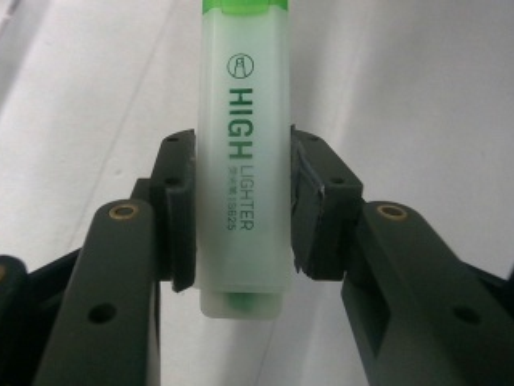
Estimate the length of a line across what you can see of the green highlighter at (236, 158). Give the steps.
Physical size: about 2.2 cm
Edge pixels: (196, 159), (289, 158)
Size in pixels = sqrt((289 - 196)^2 + (159 - 158)^2) = 93 px
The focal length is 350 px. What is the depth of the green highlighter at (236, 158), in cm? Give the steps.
Distance = focal length * physical size / size in pixels = 350 * 2.2 / 93 = 8.3 cm
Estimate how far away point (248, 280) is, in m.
0.077
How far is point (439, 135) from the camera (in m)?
0.137
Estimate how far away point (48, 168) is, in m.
0.165
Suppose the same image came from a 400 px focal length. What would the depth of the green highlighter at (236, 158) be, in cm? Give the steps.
Distance = focal length * physical size / size in pixels = 400 * 2.2 / 93 = 9.5 cm
